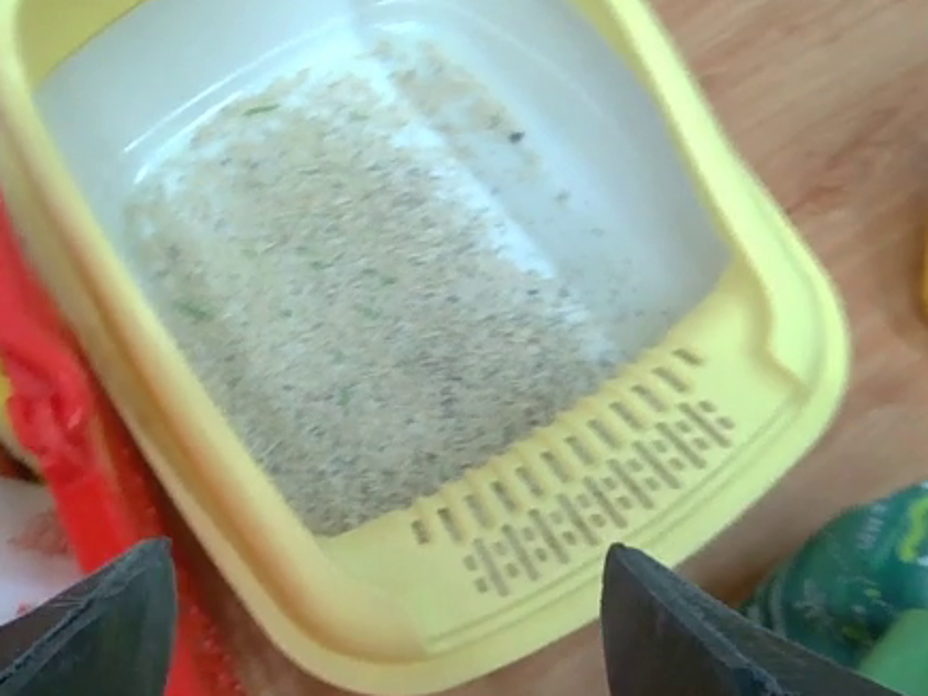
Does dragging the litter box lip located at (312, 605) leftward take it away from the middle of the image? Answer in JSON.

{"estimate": "yes"}

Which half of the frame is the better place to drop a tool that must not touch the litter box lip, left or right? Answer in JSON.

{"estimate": "right"}

